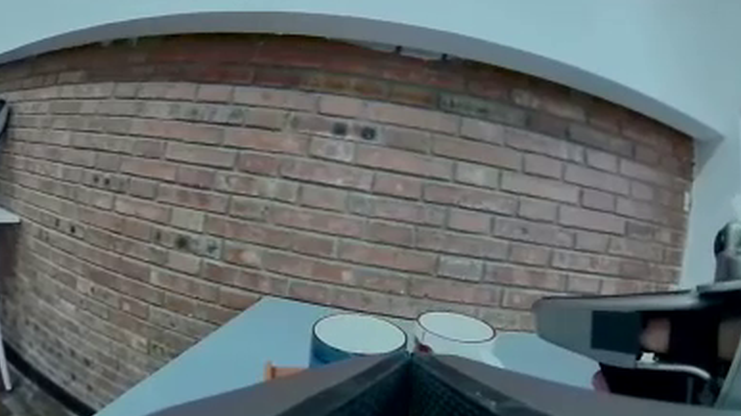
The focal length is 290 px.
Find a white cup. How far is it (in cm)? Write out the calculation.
Position in the image: (442, 332)
Edges: (417, 327), (494, 343)
Apparent span = √((494 − 417)² + (343 − 327)²) = 79 px
True span ≈ 7.2 cm
Depth = focal length × true span ÷ apparent span = 290 × 7.2 ÷ 79 = 26.4 cm
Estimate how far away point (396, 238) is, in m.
0.688
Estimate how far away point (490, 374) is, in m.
0.089
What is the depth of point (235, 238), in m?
0.671
